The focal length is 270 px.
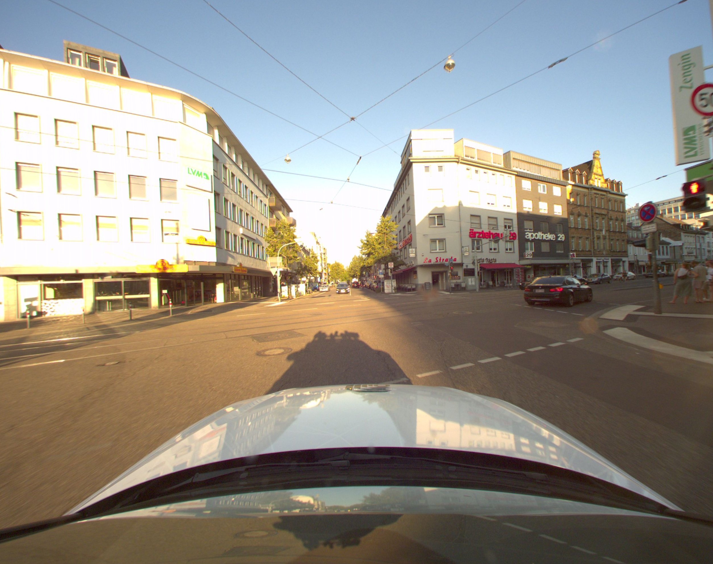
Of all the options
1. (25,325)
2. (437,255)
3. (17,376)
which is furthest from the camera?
(437,255)

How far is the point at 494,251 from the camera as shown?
36.1 metres

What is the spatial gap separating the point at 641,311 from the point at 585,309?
63.3 inches

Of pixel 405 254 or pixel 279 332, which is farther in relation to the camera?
pixel 405 254

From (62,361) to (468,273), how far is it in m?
34.6

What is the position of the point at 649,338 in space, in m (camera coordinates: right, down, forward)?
(6.44, 1.23, 5.86)

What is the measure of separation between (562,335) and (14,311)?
28300mm

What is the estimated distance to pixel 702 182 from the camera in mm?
4638

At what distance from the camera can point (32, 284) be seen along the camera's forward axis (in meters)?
17.9

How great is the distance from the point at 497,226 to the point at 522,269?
7445 millimetres

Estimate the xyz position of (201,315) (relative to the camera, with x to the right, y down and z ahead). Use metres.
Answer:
(-8.98, 1.90, 16.31)

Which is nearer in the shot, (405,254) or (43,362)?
(43,362)

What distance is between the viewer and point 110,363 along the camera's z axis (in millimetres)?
5801

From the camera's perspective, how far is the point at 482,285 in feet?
116

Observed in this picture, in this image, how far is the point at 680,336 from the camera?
587 cm

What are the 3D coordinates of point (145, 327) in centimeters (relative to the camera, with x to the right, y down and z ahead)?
(-851, 180, 1139)

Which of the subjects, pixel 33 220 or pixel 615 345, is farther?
pixel 33 220

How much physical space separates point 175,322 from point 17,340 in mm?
4374

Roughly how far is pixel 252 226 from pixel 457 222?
82.1ft

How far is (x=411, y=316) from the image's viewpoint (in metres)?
10.8

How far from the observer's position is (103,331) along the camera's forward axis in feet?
34.9

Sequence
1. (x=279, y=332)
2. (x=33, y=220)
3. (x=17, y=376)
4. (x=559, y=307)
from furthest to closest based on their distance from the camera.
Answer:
(x=33, y=220)
(x=559, y=307)
(x=279, y=332)
(x=17, y=376)

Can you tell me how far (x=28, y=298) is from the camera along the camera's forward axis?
18.0 metres
